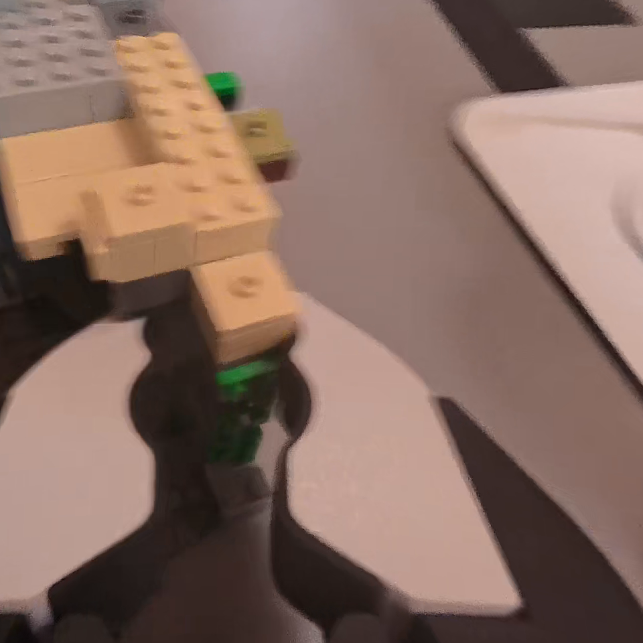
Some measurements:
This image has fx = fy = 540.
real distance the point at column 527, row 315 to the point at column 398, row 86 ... 153 mm.
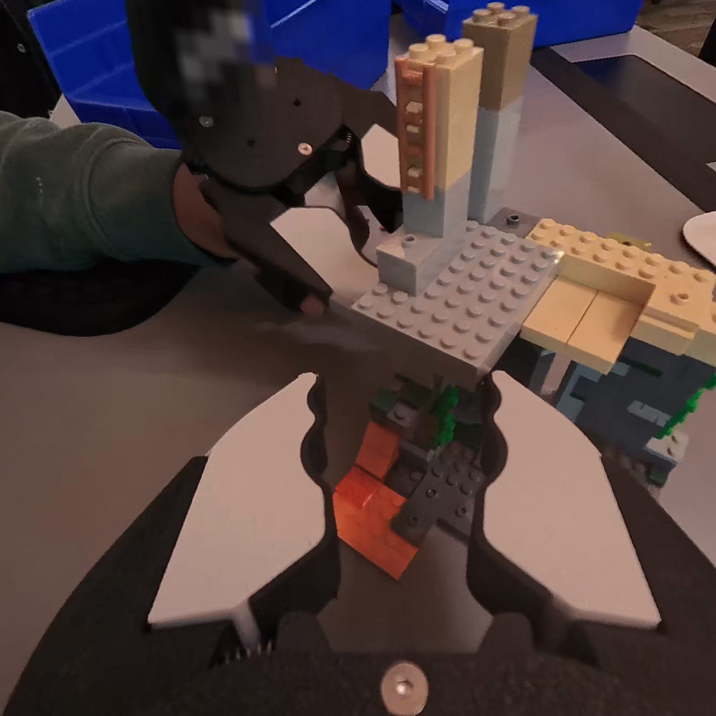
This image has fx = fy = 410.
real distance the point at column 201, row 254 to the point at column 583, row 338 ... 231 mm.
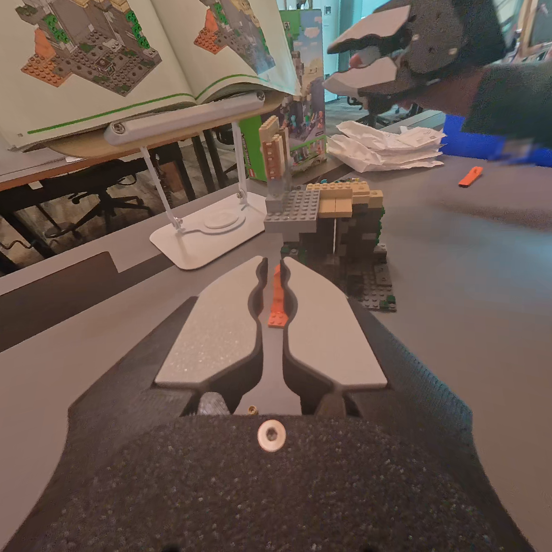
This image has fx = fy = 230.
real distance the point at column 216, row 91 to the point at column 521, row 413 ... 420 mm.
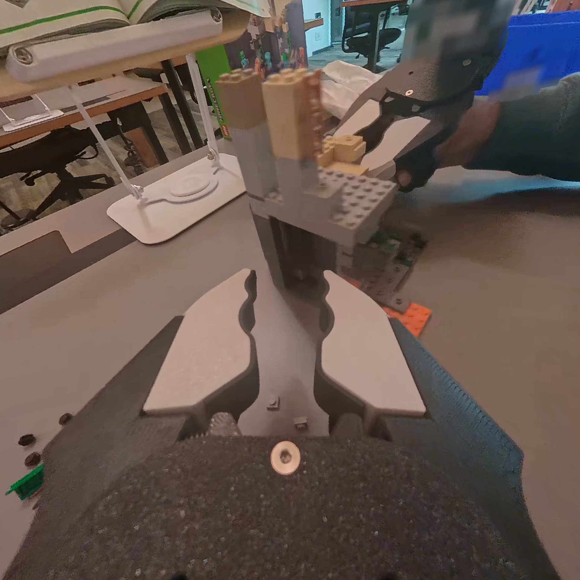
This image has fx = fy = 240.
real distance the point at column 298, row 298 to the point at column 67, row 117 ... 1481 mm.
